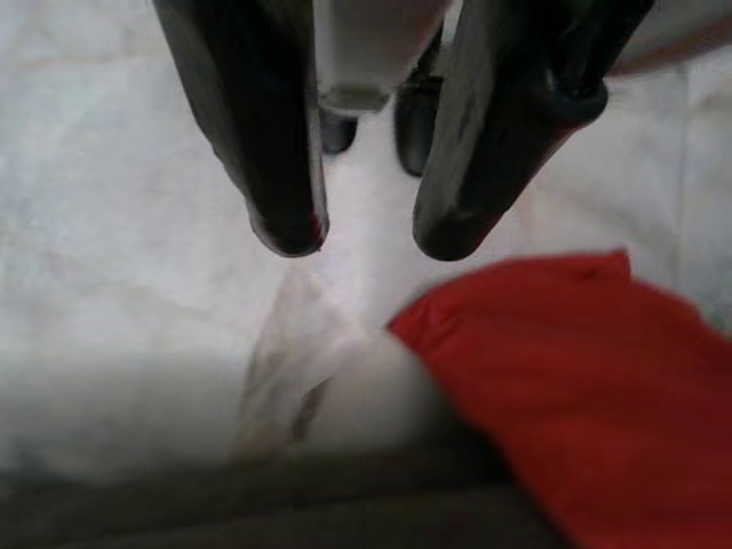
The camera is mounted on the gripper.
camera range to the red pillow at <583, 376>: 40 cm
point <10, 183> observed depth: 54 cm
depth to point <334, 341>: 65 cm
point <69, 181> range from camera: 55 cm
estimated 3D distance, the red pillow at <583, 376> to point <145, 286>: 52 cm
depth separation point <629, 504> to point <58, 211>: 24 cm
